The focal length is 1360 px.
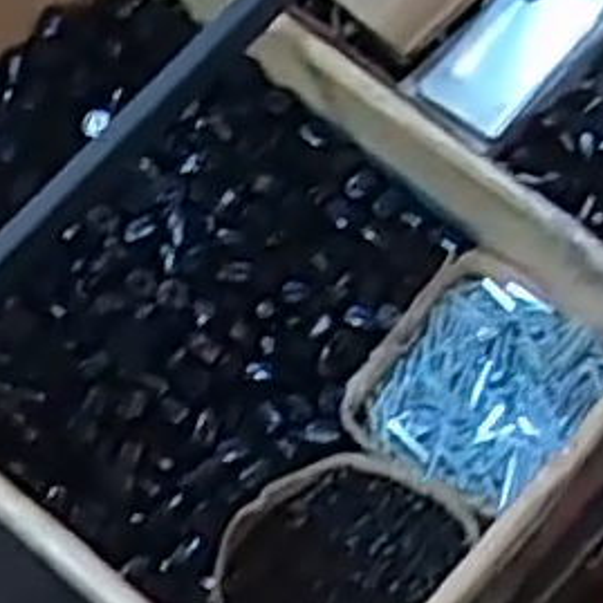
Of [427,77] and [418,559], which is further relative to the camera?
[427,77]

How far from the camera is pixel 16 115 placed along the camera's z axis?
40.19 inches

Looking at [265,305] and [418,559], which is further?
[265,305]

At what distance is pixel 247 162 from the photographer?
0.956 metres

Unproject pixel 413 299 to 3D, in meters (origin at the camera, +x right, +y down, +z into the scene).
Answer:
(0.074, -0.001, 0.902)

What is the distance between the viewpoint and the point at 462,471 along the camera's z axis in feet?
2.841

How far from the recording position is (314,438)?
0.896 meters

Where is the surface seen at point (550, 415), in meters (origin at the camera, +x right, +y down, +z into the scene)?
(0.161, 0.074, 0.870)

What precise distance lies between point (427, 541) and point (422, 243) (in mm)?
210

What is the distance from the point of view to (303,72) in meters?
0.919

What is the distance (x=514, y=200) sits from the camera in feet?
2.765

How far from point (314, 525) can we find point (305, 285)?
0.562 feet

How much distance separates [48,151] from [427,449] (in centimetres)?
34.5

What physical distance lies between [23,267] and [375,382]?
253mm

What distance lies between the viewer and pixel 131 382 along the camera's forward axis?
0.933m

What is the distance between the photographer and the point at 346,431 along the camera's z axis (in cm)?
87.4

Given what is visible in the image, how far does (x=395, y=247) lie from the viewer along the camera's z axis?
3.081 feet

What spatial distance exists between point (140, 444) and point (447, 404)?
208 mm

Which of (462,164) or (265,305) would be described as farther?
(265,305)

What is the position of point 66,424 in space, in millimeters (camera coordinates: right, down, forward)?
(-155, 82, 918)

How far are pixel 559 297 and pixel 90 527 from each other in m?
0.340
